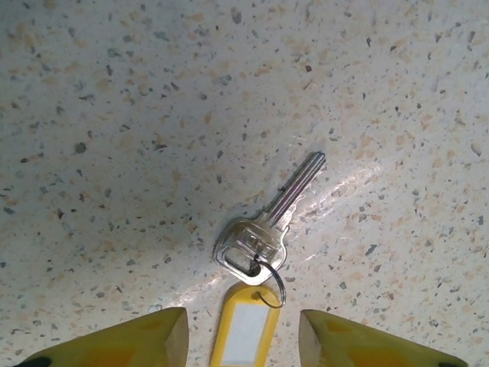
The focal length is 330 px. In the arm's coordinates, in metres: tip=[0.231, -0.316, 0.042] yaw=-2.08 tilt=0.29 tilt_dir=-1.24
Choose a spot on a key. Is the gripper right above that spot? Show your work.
Key: at (247, 238)
Where the gripper would land: (227, 276)
Gap right in the picture ≈ 0.008 m
Gap up in the picture ≈ 0.015 m
Picture right, in the arm's axes = (cos(yaw), sin(yaw)) = (cos(-2.08), sin(-2.08)) = (-0.487, -0.873)
Picture up, in the arm's axes = (-sin(yaw), cos(yaw)) = (0.873, -0.487)
Move = gap right · picture right + gap up · picture up = 0.008 · (-0.487, -0.873) + 0.015 · (0.873, -0.487) = (0.009, -0.014) m
Target = tip + move = (0.231, -0.316) + (0.009, -0.014) = (0.240, -0.330) m
Length of the move = √(0.009² + (-0.014)²) = 0.017 m
Lined up (within 0.02 m)? 0.017 < 0.02, so yes
